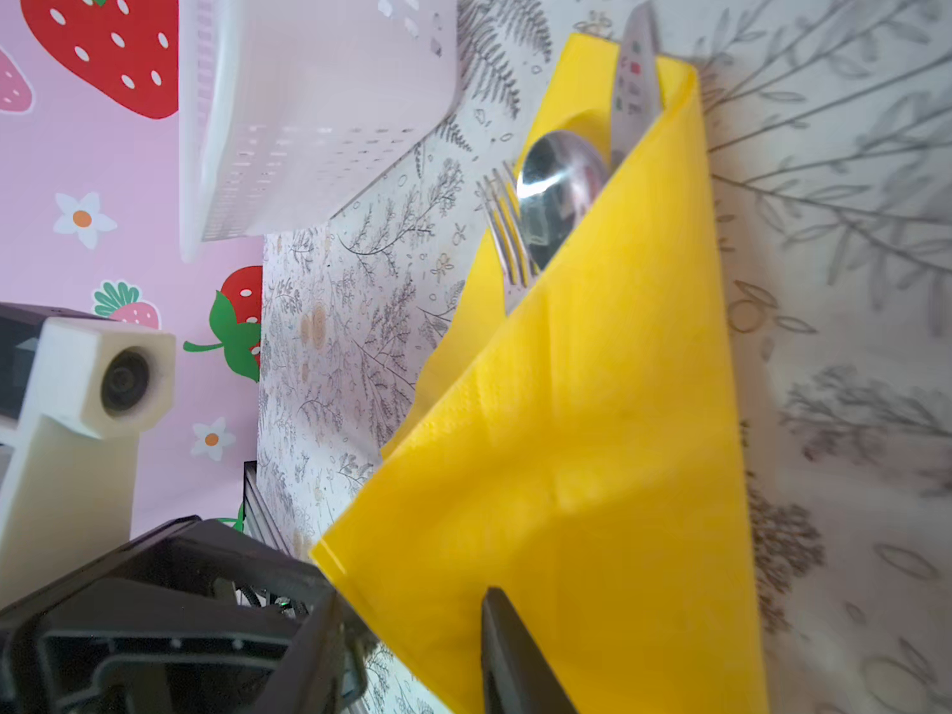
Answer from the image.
In a 180-degree rotated copy of this photo, is the gripper to the left of the knife at column 637, row 86?
no
With two side-by-side cameras at this spot, which would have the smaller pixel offset between views: the knife at column 637, row 86 or the fork at column 497, row 192?
the fork
For a person standing where the camera is and facing the same way, which hand, left or right, is nearer to the knife at column 637, row 86?
right
